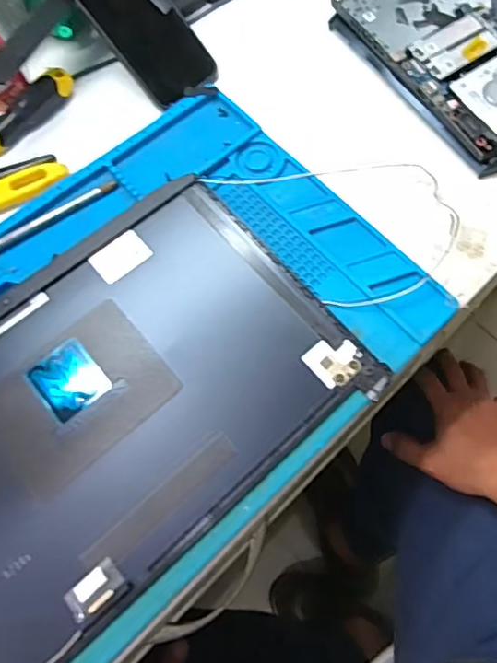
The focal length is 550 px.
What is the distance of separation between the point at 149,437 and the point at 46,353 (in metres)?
0.104

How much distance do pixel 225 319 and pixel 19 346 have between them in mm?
156

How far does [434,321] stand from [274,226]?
6.27 inches

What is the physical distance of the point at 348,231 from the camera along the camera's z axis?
18.15 inches

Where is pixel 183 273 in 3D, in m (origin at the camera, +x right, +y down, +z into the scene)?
(-0.050, -0.050, 0.457)

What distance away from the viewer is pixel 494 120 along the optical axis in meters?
0.454

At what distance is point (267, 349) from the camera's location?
433 mm

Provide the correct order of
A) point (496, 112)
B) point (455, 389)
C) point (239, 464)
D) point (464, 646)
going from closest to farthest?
point (239, 464), point (496, 112), point (464, 646), point (455, 389)

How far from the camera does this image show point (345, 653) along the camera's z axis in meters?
0.783

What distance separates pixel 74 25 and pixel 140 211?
0.750 feet

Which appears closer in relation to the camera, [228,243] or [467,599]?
[228,243]

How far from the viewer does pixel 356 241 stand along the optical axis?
455 mm

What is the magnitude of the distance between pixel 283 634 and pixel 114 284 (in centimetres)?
55.0

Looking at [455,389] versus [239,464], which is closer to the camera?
[239,464]

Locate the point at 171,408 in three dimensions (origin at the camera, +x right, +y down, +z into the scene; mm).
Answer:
(-53, 53, 428)

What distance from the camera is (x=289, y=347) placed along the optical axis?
1.415 ft

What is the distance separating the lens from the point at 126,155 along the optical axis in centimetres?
50.5

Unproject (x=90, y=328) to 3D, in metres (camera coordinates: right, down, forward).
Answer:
(-0.119, -0.007, 0.450)

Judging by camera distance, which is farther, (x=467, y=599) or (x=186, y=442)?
(x=467, y=599)

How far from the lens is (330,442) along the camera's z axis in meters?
0.411

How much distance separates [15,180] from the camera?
0.499m

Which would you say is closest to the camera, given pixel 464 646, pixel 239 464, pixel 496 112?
pixel 239 464

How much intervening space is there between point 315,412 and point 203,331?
108mm
